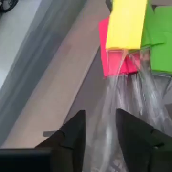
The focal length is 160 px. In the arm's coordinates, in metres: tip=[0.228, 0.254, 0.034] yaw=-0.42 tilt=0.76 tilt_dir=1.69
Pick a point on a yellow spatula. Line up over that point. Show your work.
Yellow spatula: at (126, 24)
Where the gripper would land: (112, 118)
Offset right in the picture ~ 0.024 m
Offset up in the picture ~ 0.066 m
Picture right, in the arm's axes = (cos(yaw), sin(yaw)) = (cos(-0.42), sin(-0.42)) = (0.913, -0.408)
Picture up, in the arm's axes = (-sin(yaw), cos(yaw)) = (0.408, 0.913)
Move = offset right * picture right + offset up * picture up = 0.024 * (0.913, -0.408) + 0.066 * (0.408, 0.913) = (0.049, 0.050) m
Goal = tip + move = (0.228, 0.254) + (0.049, 0.050) = (0.277, 0.304) m
Distance to move = sqrt(0.049**2 + 0.050**2) = 0.070 m
Lined up already (within 0.02 m)? 0.070 >= 0.02, so no
